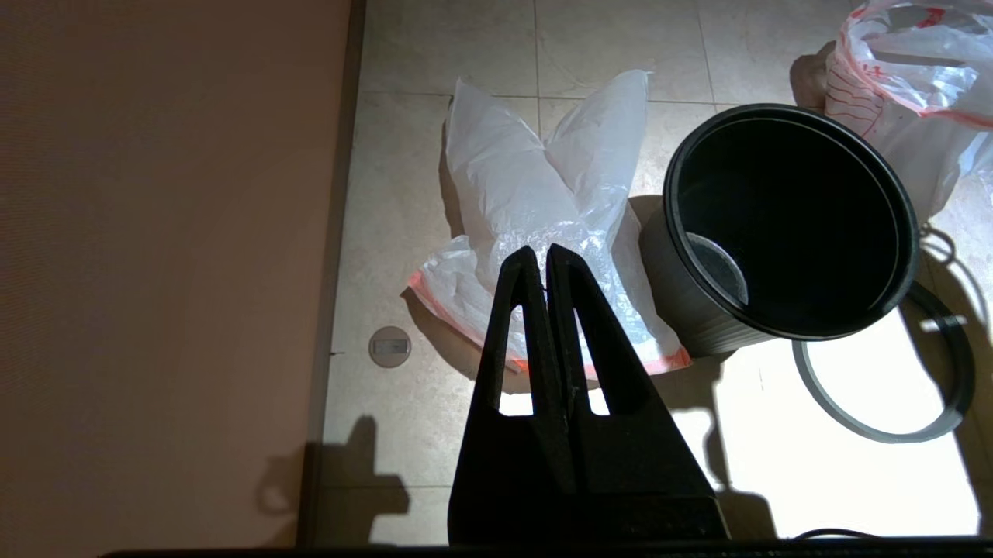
For the black bin at (780,229) versus the small round floor plate at (391,339) in the camera frame, the vertical direction is up.
The side of the image the small round floor plate at (391,339) must move toward to reach the black bin at (780,229) is the right.
With the trash bag at (543,191) as the reference, the small round floor plate at (391,339) lies to the left in the picture.
Toward the trash bag at (543,191), the small round floor plate at (391,339) must move in the image in this vertical direction: up.
